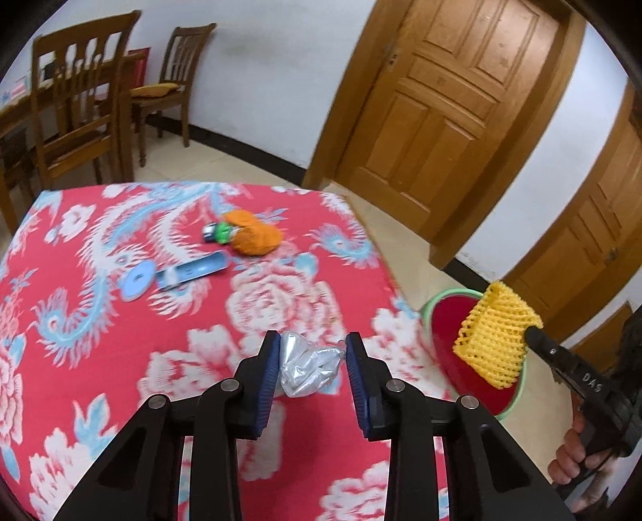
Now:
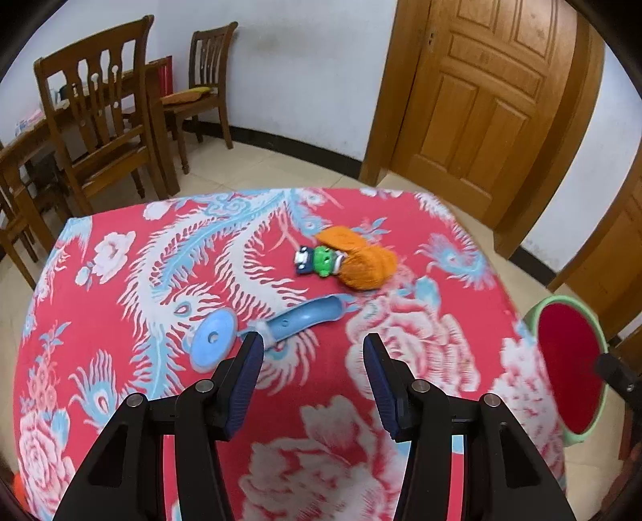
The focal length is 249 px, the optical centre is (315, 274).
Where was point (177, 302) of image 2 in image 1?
[119, 255]
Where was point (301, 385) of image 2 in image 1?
[192, 315]
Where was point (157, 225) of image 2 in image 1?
[112, 202]
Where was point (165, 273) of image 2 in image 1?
[113, 235]
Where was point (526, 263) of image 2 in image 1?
[460, 274]
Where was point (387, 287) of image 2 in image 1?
[271, 256]
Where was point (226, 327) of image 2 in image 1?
[148, 272]
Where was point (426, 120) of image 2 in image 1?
[374, 135]
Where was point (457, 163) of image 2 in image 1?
[399, 177]
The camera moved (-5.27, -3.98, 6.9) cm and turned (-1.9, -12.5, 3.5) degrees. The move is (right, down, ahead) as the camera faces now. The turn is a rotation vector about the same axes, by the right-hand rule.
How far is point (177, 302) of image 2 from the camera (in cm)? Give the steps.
Same point in image 1: (119, 255)
Lens distortion: too large to triangulate
Estimated depth: about 18.0 cm
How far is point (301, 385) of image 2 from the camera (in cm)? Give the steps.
Same point in image 1: (192, 315)
Lens distortion: too large to triangulate
Estimated depth: about 15.5 cm
